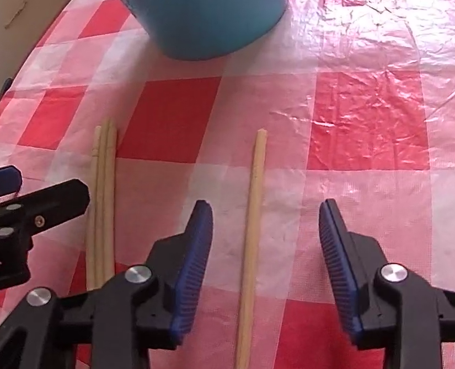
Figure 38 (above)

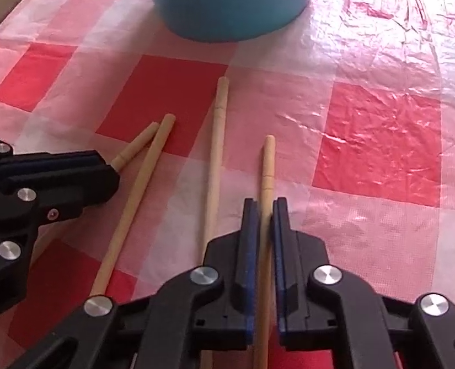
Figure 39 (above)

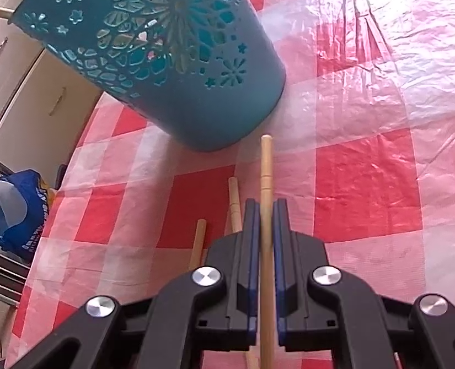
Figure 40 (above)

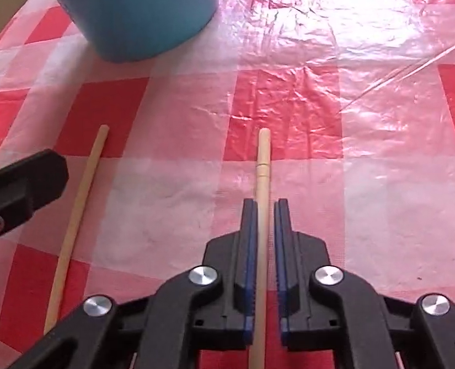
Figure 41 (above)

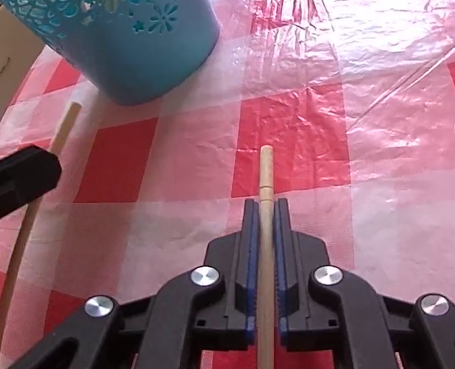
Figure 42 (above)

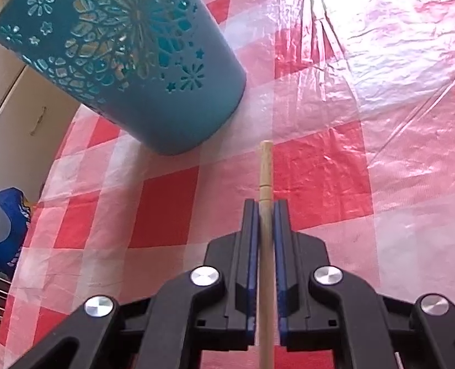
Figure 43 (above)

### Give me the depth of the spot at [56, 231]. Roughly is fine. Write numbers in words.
Thirty centimetres

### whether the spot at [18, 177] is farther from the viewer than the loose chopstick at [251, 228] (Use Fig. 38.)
Yes

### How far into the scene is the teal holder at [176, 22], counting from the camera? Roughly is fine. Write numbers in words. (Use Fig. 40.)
Sixteen centimetres

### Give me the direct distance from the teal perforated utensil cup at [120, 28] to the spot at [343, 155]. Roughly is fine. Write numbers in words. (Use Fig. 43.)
Fourteen centimetres

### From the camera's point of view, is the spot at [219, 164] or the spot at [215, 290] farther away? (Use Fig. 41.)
The spot at [219, 164]

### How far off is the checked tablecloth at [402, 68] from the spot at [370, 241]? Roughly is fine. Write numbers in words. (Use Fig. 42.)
Nine centimetres

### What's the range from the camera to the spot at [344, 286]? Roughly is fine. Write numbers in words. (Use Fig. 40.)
Eight centimetres

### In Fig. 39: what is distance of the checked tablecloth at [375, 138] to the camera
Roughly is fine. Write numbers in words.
Fourteen centimetres

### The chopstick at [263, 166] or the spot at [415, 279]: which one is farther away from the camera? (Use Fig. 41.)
The chopstick at [263, 166]

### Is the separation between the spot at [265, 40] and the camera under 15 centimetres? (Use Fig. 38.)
No

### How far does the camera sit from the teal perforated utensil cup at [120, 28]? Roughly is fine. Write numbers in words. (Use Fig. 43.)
Sixteen centimetres

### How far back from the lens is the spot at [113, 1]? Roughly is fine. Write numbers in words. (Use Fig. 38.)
Twenty-nine centimetres

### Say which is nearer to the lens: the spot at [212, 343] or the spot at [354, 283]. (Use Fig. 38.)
The spot at [354, 283]

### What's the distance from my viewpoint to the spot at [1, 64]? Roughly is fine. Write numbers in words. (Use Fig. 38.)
One hundred one centimetres

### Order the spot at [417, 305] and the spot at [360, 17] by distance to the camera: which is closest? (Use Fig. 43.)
The spot at [417, 305]

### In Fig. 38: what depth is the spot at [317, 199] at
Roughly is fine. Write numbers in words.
Fourteen centimetres

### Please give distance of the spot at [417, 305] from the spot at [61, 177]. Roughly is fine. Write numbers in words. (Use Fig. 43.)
Thirty-seven centimetres

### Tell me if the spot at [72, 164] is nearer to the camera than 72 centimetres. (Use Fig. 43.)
Yes

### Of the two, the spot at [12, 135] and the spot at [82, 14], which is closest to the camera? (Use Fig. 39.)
The spot at [12, 135]

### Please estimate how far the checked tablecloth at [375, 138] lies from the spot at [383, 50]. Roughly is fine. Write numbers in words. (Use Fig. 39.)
Six centimetres

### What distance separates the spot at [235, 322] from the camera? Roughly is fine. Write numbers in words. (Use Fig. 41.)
Seven centimetres

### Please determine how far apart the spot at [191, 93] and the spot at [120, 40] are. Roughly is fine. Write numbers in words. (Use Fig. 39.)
Seven centimetres

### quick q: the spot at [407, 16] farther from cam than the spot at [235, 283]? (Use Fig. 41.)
Yes

